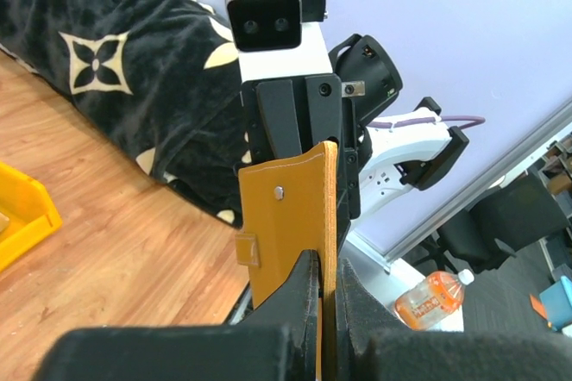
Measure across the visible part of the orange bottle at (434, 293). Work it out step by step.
Physical span ~ 9.1 cm
Endpoints: (424, 279), (449, 313)
Span in pixels = sqrt((449 - 424)**2 + (313 - 279)**2) = 42 px
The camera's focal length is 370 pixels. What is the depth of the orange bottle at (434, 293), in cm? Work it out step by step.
Distance = focal length * physical span / span in pixels = 370 * 9.1 / 42 = 80.2 cm
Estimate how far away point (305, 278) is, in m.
0.110
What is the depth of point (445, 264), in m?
2.639
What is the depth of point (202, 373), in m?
0.032
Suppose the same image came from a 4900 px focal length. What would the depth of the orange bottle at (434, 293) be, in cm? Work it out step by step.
Distance = focal length * physical span / span in pixels = 4900 * 9.1 / 42 = 1061.7 cm
